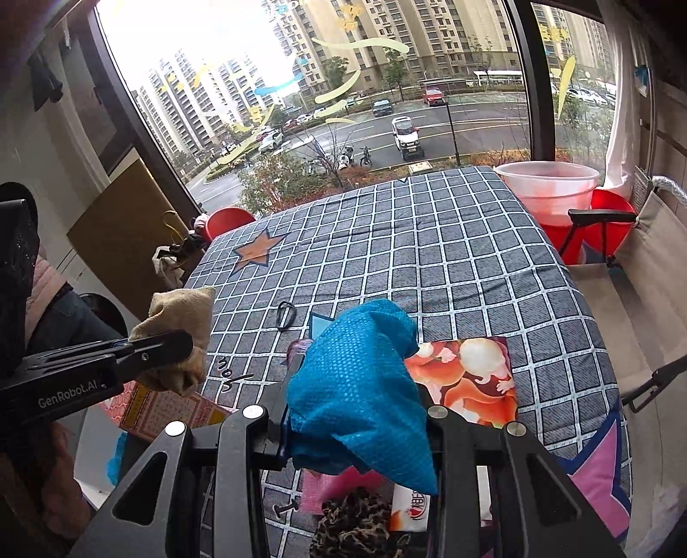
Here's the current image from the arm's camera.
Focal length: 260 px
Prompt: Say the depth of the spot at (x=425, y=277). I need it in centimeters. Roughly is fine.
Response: 35cm

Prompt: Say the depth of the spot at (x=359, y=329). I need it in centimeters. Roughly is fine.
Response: 9cm

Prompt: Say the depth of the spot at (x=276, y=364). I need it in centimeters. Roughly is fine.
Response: 33cm

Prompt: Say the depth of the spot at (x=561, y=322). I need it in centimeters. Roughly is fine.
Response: 21cm

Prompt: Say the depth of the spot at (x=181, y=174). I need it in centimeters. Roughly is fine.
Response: 109cm

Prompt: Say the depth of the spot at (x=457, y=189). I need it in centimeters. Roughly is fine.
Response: 46cm

